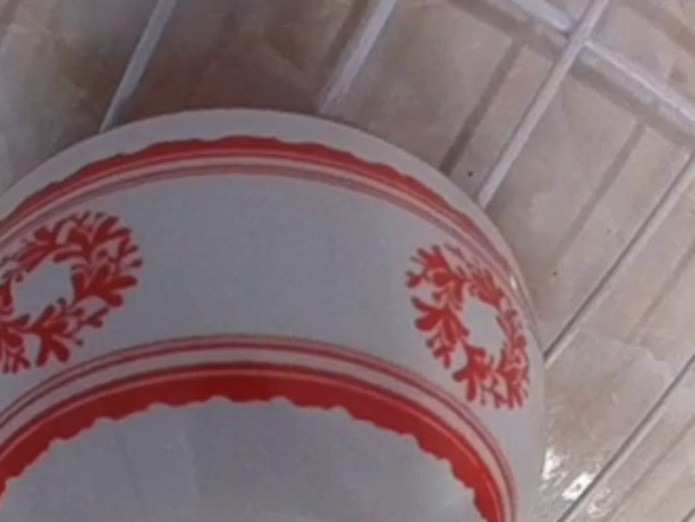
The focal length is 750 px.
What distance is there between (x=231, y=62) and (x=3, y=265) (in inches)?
2.38

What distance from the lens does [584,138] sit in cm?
14.5

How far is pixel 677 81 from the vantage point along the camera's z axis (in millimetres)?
141

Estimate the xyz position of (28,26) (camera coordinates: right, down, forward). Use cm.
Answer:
(-6.1, -4.6, 13.1)

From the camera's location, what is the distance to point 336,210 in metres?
0.10

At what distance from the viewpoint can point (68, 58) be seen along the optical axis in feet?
0.44

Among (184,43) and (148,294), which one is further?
(184,43)

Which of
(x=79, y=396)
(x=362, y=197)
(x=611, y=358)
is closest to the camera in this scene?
(x=79, y=396)

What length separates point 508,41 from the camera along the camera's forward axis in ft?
0.45

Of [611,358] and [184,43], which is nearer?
[184,43]

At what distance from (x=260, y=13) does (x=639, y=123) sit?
0.08m

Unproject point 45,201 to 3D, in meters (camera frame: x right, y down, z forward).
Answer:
(-0.044, -0.009, 0.102)

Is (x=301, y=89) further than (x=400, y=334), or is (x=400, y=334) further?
(x=301, y=89)

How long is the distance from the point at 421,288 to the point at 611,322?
0.08 meters

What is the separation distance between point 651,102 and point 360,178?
0.239 ft

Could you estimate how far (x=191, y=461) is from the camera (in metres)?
0.08

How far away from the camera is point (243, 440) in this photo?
0.273 ft

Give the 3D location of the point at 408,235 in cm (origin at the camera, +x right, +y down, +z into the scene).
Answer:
(0.9, -0.4, 10.5)

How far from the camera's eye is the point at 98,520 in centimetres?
8.1

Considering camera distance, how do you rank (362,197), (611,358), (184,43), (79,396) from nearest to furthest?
(79,396)
(362,197)
(184,43)
(611,358)

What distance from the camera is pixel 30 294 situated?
0.09 metres

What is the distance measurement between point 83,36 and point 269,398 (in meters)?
0.09
